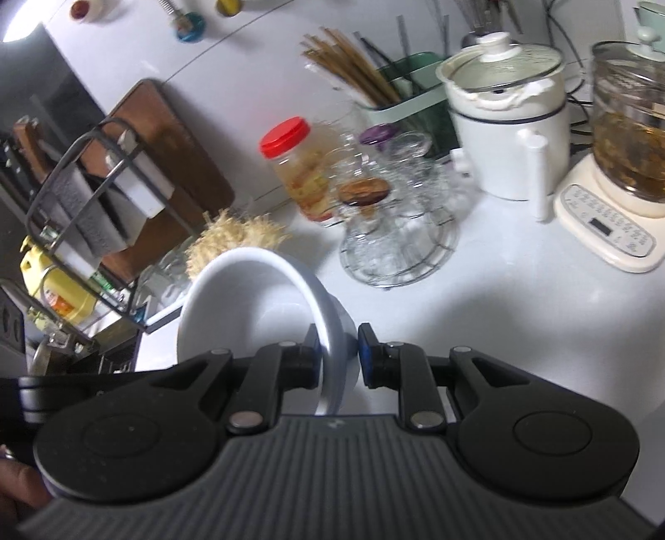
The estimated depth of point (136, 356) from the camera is 56 cm.
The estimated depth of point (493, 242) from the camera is 36 cm.
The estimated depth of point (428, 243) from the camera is 40 cm.
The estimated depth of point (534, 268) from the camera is 31 cm.
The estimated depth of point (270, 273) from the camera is 17 cm.
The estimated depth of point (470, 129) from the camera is 34 cm.
